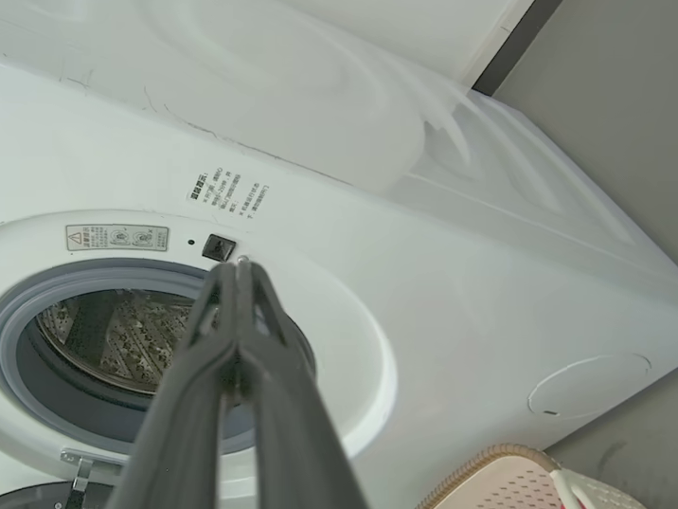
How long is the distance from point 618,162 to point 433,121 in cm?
28.1

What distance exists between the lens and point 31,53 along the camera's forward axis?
243 mm

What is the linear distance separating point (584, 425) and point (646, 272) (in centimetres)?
21.2

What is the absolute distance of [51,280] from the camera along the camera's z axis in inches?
13.98

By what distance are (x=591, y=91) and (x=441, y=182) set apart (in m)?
0.47

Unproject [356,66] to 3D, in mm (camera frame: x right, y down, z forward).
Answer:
(20, -235, 596)

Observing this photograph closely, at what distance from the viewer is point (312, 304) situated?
1.367ft

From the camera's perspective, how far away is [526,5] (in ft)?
2.79

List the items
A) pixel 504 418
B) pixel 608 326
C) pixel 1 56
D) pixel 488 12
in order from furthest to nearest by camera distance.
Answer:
pixel 488 12
pixel 504 418
pixel 608 326
pixel 1 56

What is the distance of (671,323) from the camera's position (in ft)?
1.54

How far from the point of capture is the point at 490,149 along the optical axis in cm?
57.7

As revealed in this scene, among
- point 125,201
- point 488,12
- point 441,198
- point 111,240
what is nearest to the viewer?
point 125,201

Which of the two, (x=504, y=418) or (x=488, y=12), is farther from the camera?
(x=488, y=12)

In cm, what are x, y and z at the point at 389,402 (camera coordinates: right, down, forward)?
(4.9, 15.0, 49.7)

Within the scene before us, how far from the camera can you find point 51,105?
0.25 m

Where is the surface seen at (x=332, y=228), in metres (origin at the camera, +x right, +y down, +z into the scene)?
(-0.005, -0.019, 0.339)

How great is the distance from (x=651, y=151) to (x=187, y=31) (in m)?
0.57

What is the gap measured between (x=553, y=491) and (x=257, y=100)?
49.7 cm

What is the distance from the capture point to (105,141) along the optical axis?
267mm

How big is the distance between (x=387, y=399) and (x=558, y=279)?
0.20 metres

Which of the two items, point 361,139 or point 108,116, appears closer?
point 108,116

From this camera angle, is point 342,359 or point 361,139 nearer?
point 361,139

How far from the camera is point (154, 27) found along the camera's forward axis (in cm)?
36.7
